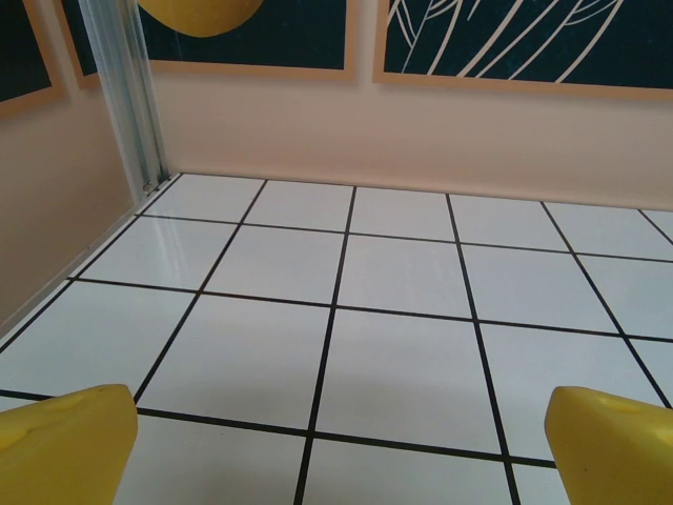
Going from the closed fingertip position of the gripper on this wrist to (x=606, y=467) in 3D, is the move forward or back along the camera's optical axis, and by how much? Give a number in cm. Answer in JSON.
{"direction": "back", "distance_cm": 1.9}

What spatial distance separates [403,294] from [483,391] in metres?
0.093

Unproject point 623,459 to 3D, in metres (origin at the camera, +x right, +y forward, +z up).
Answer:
(0.050, 0.071, -0.035)

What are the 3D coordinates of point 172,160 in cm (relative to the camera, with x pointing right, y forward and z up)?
(-20.0, 51.2, 11.7)

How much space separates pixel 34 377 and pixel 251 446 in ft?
0.455

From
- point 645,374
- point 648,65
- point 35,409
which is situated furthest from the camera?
point 648,65

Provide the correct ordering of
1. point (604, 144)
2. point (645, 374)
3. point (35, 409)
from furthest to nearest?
point (604, 144)
point (645, 374)
point (35, 409)

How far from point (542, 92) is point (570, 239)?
0.517 feet

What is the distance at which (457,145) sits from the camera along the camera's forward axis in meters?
0.462

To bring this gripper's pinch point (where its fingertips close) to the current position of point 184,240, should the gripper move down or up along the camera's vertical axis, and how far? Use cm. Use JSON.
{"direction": "up", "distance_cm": 4.7}

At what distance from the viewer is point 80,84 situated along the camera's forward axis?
40.0 centimetres

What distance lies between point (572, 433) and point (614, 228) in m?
0.390

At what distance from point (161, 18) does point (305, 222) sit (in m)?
0.267

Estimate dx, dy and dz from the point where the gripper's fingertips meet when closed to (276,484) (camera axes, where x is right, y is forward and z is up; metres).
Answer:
(-0.029, 0.100, -0.073)

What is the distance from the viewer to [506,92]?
0.426m

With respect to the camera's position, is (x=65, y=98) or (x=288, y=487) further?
(x=65, y=98)

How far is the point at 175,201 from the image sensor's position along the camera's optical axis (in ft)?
1.379

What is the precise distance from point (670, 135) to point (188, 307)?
49.8 cm

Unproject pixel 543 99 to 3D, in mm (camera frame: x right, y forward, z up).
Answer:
(215, 425, 160)

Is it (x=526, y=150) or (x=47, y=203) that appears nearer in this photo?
(x=47, y=203)

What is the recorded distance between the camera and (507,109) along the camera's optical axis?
0.435m

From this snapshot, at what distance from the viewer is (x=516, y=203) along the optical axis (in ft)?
1.436

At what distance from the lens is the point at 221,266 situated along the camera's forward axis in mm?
333

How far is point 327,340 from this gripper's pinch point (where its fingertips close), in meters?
0.178

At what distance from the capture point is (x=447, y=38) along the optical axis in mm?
407

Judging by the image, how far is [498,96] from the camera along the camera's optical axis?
1.408 ft

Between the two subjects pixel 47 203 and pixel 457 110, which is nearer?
pixel 47 203
